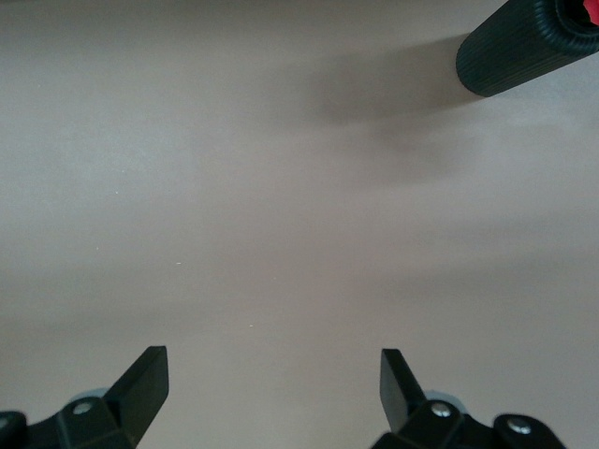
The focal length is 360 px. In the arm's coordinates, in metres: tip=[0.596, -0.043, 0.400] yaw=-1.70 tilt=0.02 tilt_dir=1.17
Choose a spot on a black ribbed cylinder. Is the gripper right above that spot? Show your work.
Black ribbed cylinder: at (531, 37)
Going straight down, the gripper lands at: (297, 235)
Error right in the picture ≈ 0.245 m
Error up in the picture ≈ 0.226 m
Picture right, in the arm's axes = (cos(yaw), sin(yaw)) = (cos(-1.70), sin(-1.70)) = (-0.129, -0.992)
Picture up, in the arm's axes = (-sin(yaw), cos(yaw)) = (0.992, -0.129)
Move = error right * picture right + error up * picture up = 0.245 * (-0.129, -0.992) + 0.226 * (0.992, -0.129) = (0.193, -0.272) m
New position = tip + move = (0.596, -0.043) + (0.193, -0.272) = (0.789, -0.315) m
Length of the move = sqrt(0.193^2 + (-0.272)^2) = 0.334 m
Lined up (within 0.02 m)? 0.334 >= 0.02, so no
